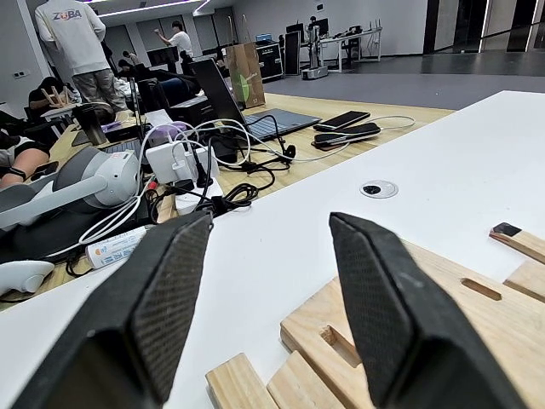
Question: Which one's further back, the surface at (60, 239) or the surface at (315, 329)?
Answer: surface at (60, 239)

Question: what is distance of the surface at (22, 277) to the camera
(Unit: inches) Digits only.
Answer: 14

Question: How far into the scene is the surface at (448, 381), counting from the camera? (Unit: inches) Digits only.
Answer: 2

Question: Tell me if the surface at (278, 228) is farther away than the surface at (234, 197).
Answer: no

Question: How far away does the surface at (306, 359) sit from the point where this was shot? (Unit: inches) Digits only.
Answer: 8

Question: Can you measure the surface at (448, 381) to the surface at (234, 197)? (Unit: inches) Digits only.
Answer: 18

